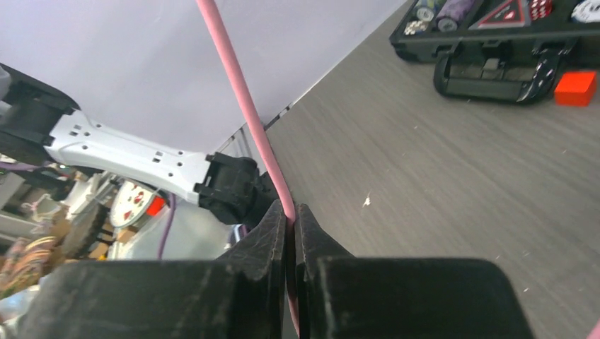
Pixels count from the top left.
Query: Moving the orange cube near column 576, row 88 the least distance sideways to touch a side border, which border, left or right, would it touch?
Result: Right.
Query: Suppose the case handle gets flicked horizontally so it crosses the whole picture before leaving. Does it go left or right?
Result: Left.
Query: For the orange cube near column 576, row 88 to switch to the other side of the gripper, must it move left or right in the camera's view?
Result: Left.
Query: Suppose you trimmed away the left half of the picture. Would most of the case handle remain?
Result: Yes.
